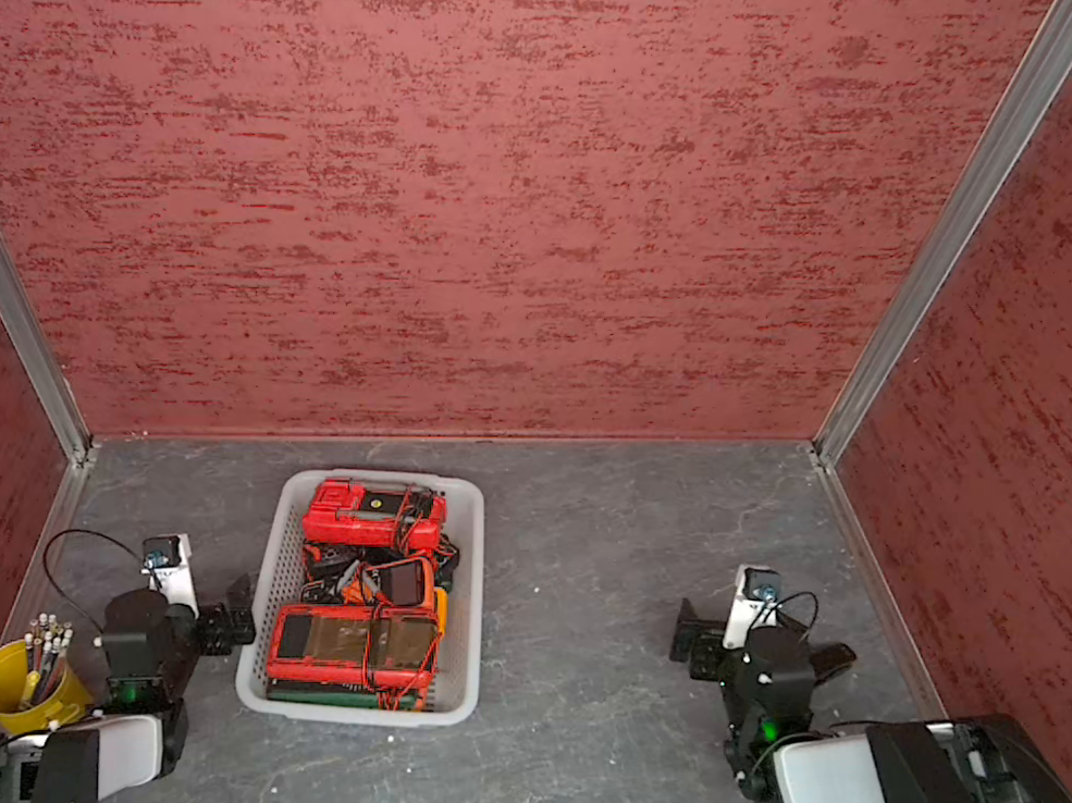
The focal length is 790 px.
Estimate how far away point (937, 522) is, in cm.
102.7
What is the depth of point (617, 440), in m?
1.25
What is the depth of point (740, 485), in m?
1.19
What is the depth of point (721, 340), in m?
1.13
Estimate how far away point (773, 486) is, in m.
1.19
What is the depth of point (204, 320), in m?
1.09
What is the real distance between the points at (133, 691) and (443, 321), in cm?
64.2
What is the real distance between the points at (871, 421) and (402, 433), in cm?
71.1
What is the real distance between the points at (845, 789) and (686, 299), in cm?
68.0
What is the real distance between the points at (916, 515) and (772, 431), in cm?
26.2
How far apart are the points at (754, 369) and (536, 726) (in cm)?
63.1
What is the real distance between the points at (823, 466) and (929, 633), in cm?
32.0
